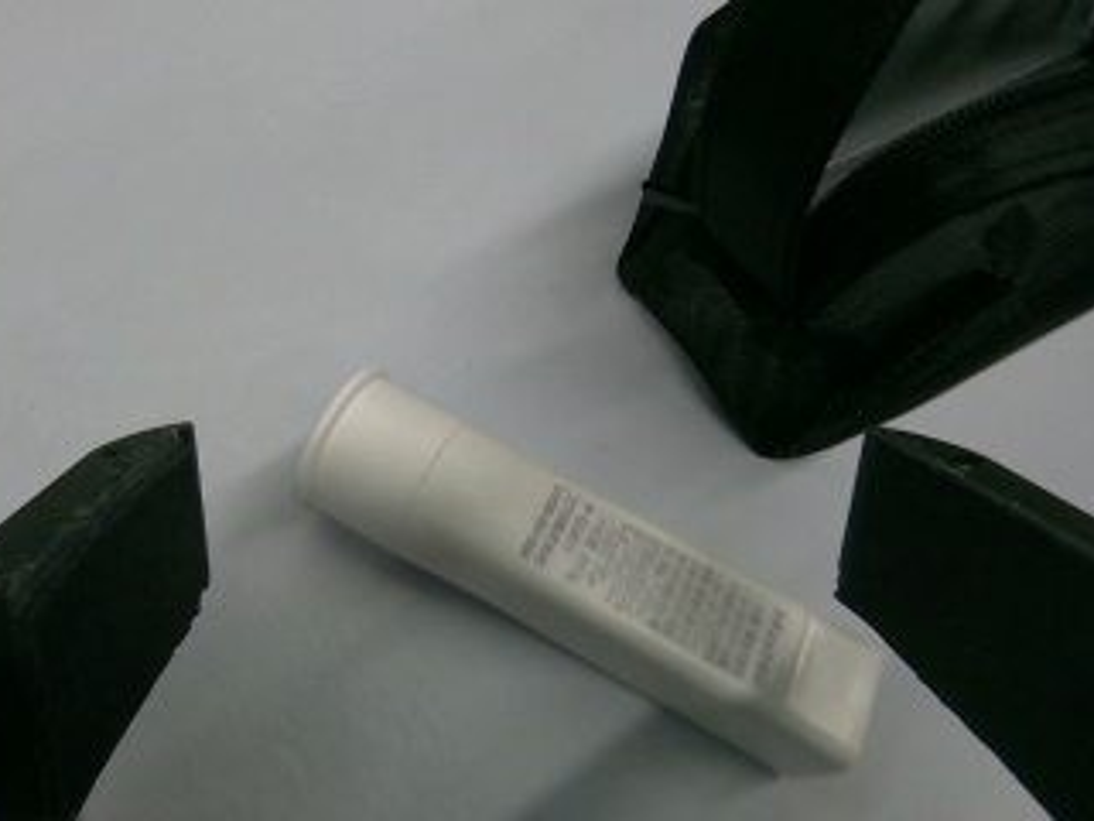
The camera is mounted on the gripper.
**Question:** To land on the black zip pouch at (897, 224), should the white tube at (589, 583) move up or down on screen?
**Answer:** up

**Question:** in this photo, which way does the black zip pouch at (897, 224) have to slide to end up at the white tube at (589, 583): right or left?
**Answer:** left

**Question:** Would the white tube at (589, 583) turn out narrow enough for fingers spreading to 0.4 inches? Write 1 for yes and 0 for no.
**Answer:** 0

